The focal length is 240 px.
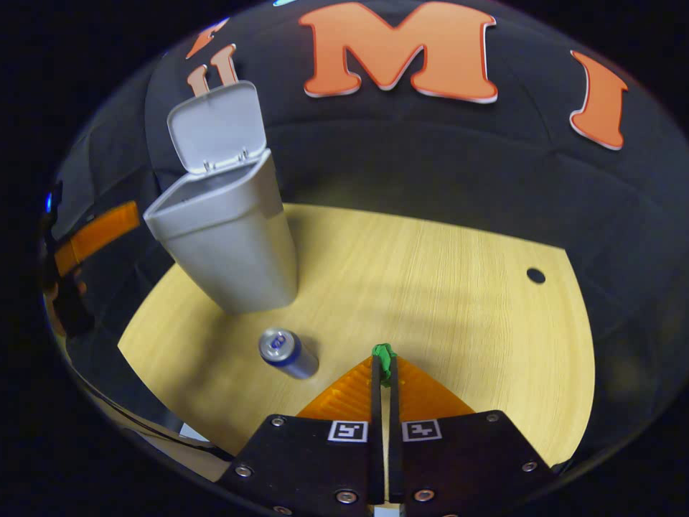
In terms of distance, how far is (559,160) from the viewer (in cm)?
33.8

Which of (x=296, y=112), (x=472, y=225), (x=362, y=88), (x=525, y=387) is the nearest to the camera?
(x=525, y=387)

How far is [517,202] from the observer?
0.51 m

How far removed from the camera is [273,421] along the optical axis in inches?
2.62

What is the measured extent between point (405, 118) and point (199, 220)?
0.49 metres

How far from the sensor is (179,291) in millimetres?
706

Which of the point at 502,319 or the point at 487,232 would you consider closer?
the point at 502,319

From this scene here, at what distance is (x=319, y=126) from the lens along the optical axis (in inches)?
20.75

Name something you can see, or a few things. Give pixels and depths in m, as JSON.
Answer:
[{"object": "desk", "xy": [462, 301], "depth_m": 0.504}, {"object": "pop can", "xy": [285, 351], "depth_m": 0.351}, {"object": "bin", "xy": [224, 237], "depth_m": 0.379}]

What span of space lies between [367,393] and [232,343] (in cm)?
55.9

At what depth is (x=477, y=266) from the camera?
0.58m

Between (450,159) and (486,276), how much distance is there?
372 millimetres

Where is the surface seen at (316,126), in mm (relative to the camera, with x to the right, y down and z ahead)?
(-89, -401, 528)

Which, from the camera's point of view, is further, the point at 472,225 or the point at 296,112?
the point at 472,225

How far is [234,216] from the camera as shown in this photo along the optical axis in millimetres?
348

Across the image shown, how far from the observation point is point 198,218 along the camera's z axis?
0.33 meters

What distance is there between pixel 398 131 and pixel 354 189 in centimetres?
26.2

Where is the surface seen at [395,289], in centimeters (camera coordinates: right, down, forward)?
(13.0, 8.9, 57.8)
